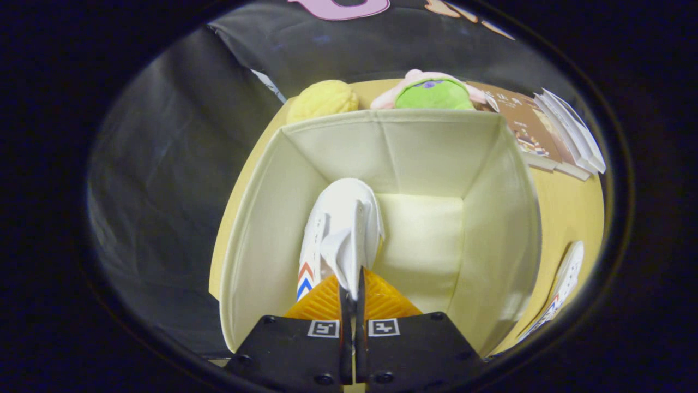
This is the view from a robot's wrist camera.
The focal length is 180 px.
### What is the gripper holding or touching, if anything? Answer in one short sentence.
The gripper is holding a white shoe by its upper part.

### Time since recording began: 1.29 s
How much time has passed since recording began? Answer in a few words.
1.29 seconds

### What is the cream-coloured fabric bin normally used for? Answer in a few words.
Storing household items

### I need to know: is the open box seen at <262, 229> nearer the camera than pixel <325, 71> is? Write 1 for yes and 0 for no.
1

### Which object has the greater depth, pixel <318, 194> or pixel <295, 189>?
pixel <318, 194>

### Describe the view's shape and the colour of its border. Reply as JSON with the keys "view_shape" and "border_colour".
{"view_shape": "rounded, fisheye-like", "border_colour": "black"}

